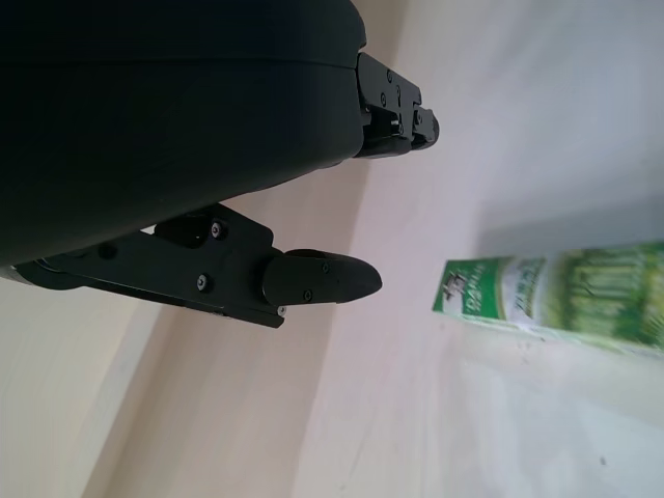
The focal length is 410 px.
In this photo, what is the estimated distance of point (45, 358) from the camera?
468 mm

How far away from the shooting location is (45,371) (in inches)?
18.45

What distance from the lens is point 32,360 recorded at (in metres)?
0.461
